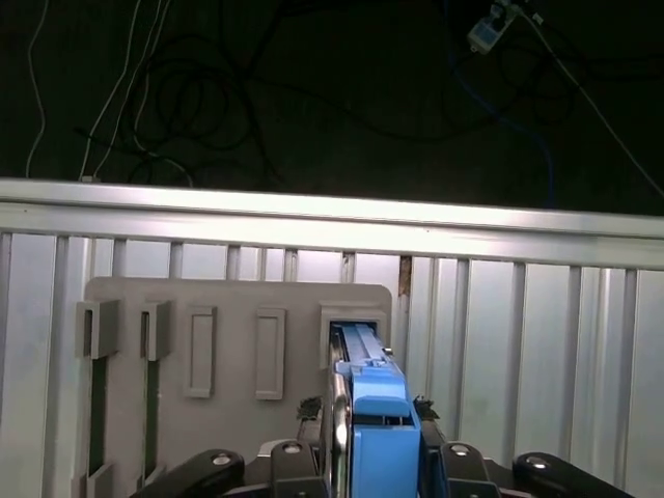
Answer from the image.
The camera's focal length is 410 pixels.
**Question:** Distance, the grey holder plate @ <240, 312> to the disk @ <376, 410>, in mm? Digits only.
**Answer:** 164

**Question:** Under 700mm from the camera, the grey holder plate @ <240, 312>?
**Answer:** yes

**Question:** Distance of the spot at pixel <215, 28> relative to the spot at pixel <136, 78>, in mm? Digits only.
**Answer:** 259

